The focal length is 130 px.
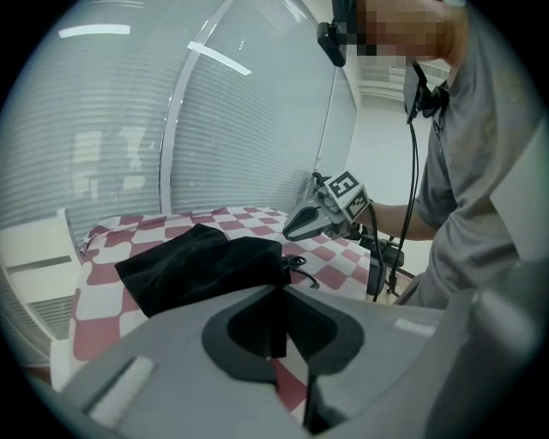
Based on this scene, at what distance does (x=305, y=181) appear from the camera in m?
1.089

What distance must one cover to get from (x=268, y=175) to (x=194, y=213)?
463 millimetres

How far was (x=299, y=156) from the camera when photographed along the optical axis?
0.888 m

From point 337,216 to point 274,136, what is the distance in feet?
2.045

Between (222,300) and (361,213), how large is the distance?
0.325 metres

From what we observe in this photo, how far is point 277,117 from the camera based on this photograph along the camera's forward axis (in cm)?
60.3

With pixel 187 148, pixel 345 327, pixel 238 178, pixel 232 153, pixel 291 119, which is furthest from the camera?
pixel 291 119

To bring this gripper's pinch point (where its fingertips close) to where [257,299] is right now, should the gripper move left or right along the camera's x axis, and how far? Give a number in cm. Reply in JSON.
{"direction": "left", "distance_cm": 2.1}

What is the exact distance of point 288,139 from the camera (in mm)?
736

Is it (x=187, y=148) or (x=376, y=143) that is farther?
(x=376, y=143)

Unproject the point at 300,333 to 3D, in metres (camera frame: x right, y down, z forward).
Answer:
(0.018, 0.083, 0.076)

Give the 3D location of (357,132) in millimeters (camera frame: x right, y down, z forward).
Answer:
(1296, -1403, 1630)

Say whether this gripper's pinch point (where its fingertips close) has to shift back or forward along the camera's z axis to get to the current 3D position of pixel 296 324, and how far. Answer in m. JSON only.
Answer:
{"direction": "back", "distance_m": 0.028}

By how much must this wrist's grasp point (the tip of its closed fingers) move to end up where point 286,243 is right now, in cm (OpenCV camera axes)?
(2.7, 2.2, 29.6)

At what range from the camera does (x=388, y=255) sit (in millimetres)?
1113

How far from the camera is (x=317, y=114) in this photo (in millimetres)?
840

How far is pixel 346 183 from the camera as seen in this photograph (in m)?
0.233

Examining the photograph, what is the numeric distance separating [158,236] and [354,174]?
2319mm

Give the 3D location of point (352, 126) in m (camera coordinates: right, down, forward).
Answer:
(1.185, -1.447, 1.560)

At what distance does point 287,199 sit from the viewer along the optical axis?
987 mm

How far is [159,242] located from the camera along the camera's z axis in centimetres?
26.5

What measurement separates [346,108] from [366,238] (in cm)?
156.2

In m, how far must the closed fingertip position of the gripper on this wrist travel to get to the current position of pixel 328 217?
0.192

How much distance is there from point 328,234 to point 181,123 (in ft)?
1.934

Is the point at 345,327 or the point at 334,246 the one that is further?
the point at 334,246

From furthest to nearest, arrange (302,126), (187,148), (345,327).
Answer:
(302,126) → (187,148) → (345,327)

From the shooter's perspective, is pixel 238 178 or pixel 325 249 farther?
pixel 238 178
